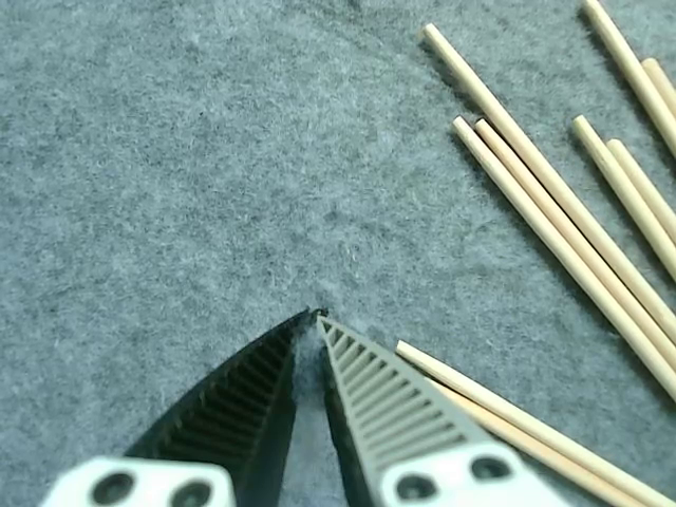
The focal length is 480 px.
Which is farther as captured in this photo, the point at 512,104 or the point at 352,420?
the point at 512,104

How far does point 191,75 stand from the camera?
0.178m

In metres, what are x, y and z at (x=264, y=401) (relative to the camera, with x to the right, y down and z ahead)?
(-0.015, 0.031, 0.100)

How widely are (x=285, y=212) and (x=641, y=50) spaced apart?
140 mm

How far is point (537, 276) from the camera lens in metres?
0.162

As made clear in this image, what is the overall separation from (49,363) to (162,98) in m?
0.103

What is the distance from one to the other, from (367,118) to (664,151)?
104 millimetres

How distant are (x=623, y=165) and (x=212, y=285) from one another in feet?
0.480

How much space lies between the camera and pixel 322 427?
15.9 centimetres

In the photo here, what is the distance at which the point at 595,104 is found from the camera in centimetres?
16.8

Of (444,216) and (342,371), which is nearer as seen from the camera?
(342,371)

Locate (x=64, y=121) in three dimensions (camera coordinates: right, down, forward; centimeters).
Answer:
(-10.2, -4.9, 17.9)

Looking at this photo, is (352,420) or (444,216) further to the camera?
(444,216)

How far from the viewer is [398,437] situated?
3.37 inches

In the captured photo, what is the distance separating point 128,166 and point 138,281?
0.043 meters

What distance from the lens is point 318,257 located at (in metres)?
0.167

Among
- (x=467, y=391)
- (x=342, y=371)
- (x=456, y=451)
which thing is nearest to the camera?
(x=456, y=451)

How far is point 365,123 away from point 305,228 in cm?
4.4

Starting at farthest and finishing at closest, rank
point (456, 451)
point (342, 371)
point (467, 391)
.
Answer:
point (467, 391), point (342, 371), point (456, 451)

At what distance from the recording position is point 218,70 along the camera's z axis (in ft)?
0.584

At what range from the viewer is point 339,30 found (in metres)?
0.177

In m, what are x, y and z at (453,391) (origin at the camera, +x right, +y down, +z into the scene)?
(0.038, 0.045, 0.156)

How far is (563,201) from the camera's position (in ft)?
0.526
